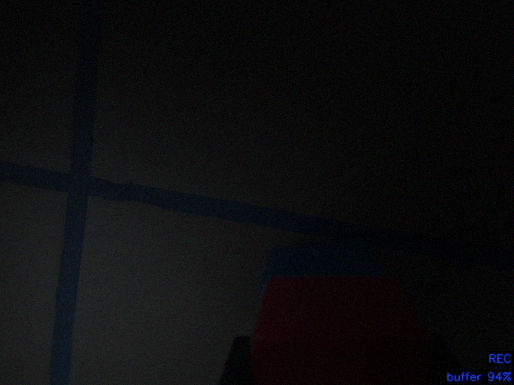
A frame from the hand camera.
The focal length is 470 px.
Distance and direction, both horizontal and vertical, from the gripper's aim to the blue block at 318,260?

0.5 cm left, 2.3 cm up.

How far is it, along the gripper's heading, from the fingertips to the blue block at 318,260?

5.0 cm.

